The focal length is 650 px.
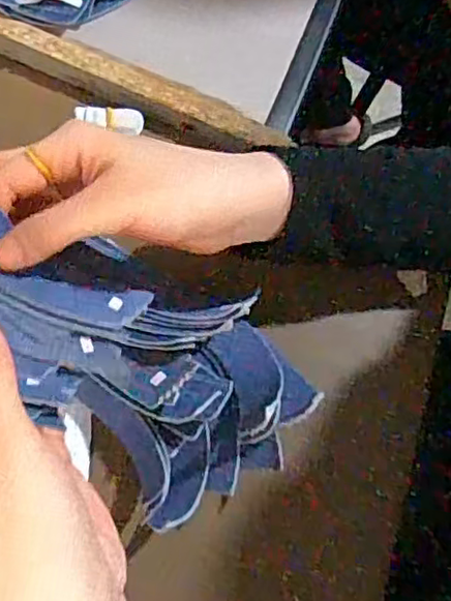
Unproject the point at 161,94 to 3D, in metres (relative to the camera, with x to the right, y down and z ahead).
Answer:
(-0.040, -0.133, 0.402)

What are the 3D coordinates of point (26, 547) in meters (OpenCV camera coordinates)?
(-0.069, 0.082, 0.235)

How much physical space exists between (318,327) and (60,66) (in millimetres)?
230

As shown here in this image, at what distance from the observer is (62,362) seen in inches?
11.18

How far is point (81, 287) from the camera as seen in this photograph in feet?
0.988

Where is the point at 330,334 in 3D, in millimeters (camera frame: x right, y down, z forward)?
(58, 16, 401)

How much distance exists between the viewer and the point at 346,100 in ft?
3.719

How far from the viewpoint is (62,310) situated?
0.944ft

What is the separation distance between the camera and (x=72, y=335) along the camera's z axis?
289 millimetres

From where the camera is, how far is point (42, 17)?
398 millimetres

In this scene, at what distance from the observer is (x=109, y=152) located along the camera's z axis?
278 mm

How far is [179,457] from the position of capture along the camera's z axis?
0.346m

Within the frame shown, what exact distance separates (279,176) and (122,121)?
0.134m

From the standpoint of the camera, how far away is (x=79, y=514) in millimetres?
245

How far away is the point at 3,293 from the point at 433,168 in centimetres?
26.3
